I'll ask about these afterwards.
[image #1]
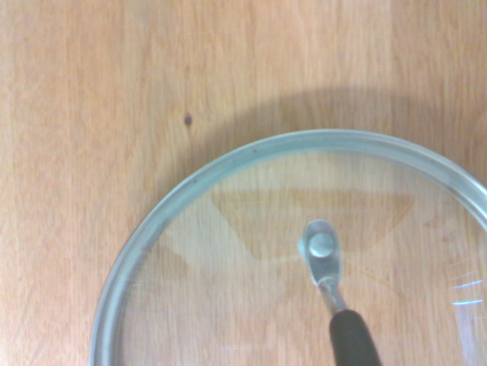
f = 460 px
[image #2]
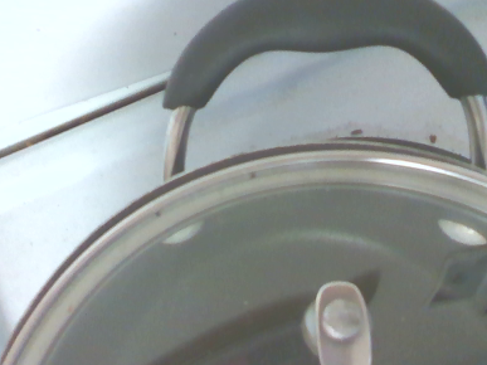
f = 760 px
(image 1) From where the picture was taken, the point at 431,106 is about 18.0 centimetres away.
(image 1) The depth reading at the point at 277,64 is 17.9 centimetres.
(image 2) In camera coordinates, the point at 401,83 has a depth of 29.5 centimetres.
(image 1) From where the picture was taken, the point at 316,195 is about 17.9 centimetres away.
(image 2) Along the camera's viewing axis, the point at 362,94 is 29.4 centimetres out.
